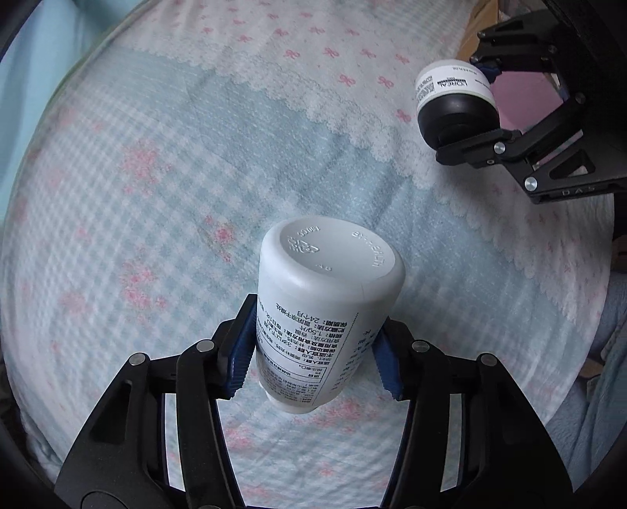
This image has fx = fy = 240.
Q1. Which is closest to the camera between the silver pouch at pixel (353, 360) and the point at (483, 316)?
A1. not in this picture

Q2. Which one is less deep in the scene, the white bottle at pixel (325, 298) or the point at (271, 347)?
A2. the white bottle at pixel (325, 298)

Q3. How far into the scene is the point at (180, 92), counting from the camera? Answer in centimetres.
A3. 17.1 cm

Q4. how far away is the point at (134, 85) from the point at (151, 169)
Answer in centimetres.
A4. 12.4 cm

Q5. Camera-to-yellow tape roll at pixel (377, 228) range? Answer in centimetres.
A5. no yellow tape roll in view

